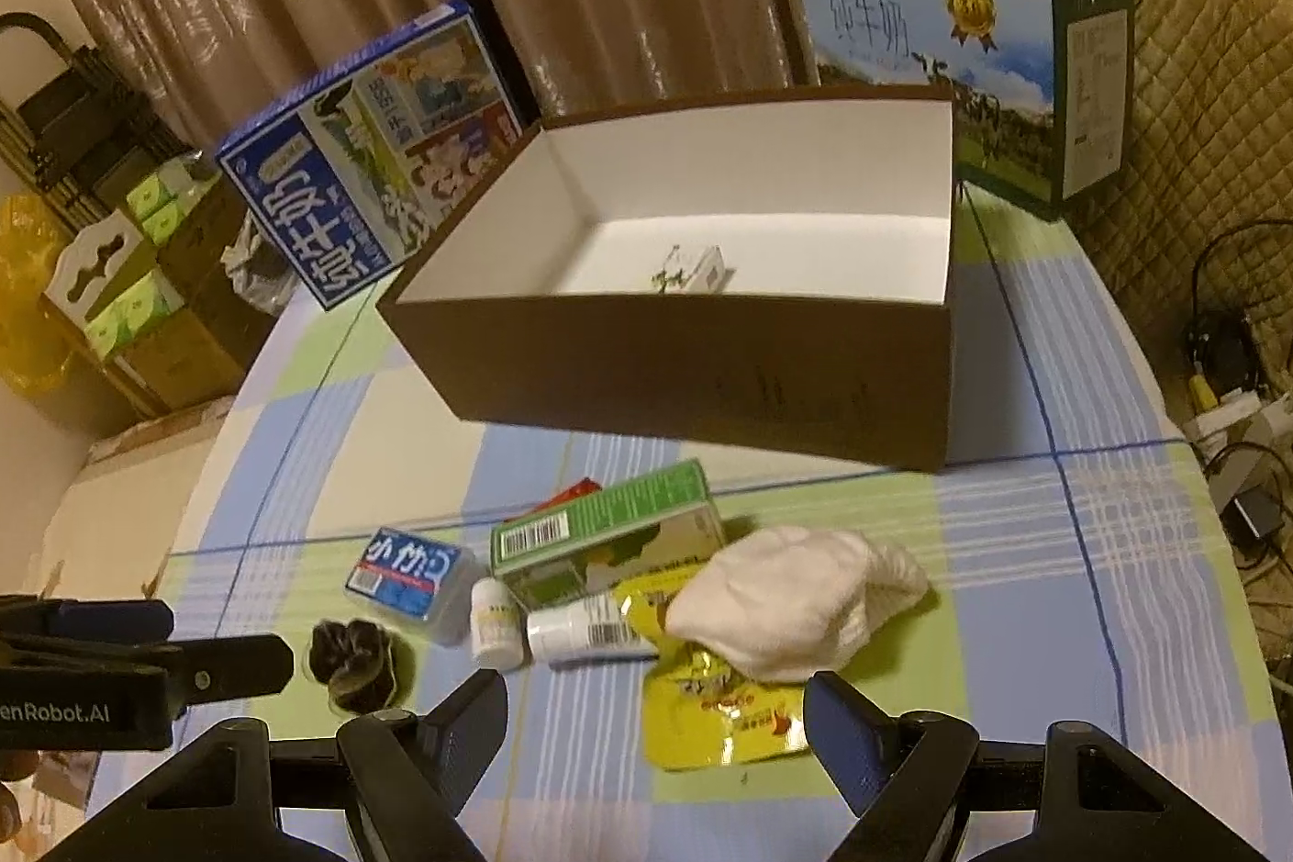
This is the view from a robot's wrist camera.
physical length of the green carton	11 centimeters
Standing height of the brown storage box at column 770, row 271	12 centimeters
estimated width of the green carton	5 centimeters
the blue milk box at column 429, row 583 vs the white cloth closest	the white cloth
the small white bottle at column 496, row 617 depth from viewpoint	36 centimeters
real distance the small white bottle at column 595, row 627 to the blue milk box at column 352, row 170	52 centimeters
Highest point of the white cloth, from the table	6 centimeters
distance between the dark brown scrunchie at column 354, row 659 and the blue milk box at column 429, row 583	6 centimeters
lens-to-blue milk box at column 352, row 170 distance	56 centimeters
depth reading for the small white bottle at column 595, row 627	34 centimeters
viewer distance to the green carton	33 centimeters
